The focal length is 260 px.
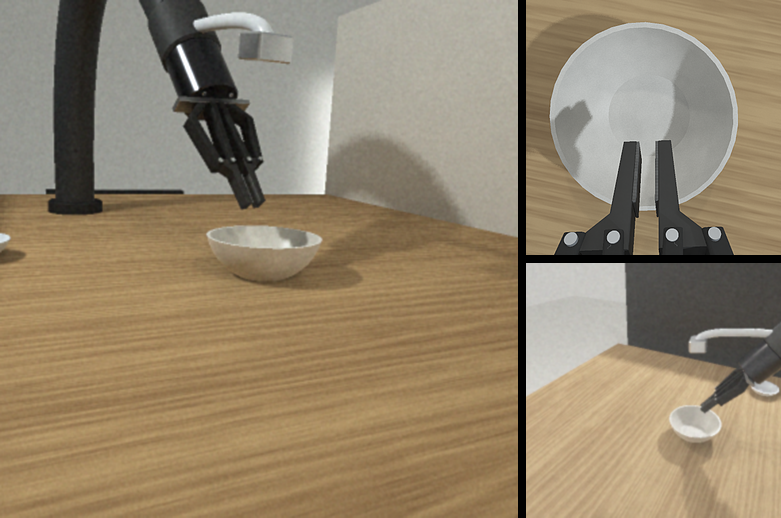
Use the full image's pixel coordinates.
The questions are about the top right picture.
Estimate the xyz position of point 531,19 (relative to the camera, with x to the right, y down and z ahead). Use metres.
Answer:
(-0.093, -0.082, 0.203)

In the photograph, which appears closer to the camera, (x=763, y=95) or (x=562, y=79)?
(x=562, y=79)

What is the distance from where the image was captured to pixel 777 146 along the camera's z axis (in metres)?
0.198

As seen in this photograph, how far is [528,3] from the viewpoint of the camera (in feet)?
0.663

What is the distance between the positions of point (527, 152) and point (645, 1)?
0.495ft

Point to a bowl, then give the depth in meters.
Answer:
(645,106), 0.199 meters

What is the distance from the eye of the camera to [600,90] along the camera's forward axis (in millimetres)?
193

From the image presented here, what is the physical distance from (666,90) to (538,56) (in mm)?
102

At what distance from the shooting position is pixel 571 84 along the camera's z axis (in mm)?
174

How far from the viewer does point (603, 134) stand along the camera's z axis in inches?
7.86

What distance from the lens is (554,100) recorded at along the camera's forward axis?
16.7 cm

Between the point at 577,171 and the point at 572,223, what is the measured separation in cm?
7.1

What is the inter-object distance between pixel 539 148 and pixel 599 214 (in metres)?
0.073

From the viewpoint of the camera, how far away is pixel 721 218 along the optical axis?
8.22 inches

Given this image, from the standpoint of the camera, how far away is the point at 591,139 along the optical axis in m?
0.193

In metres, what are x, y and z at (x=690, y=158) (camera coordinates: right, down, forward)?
(0.027, 0.023, 0.189)
